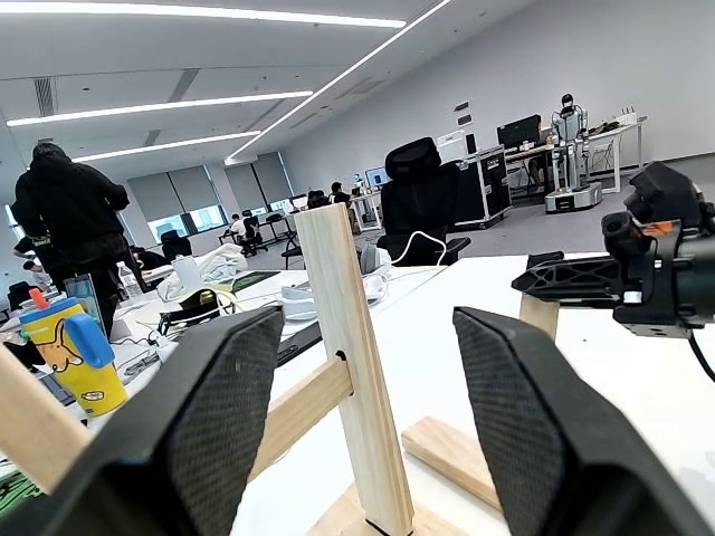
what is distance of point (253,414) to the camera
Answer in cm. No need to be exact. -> I'd say 8 centimetres.
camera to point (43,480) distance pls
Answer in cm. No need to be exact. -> 11 centimetres from the camera.
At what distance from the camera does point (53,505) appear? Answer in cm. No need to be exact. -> Somewhere near 4 centimetres.
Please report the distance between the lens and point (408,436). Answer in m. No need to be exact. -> Its depth is about 0.32 metres.
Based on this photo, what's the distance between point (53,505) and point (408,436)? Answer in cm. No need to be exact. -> roughly 30 centimetres
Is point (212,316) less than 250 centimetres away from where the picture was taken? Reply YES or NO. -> YES
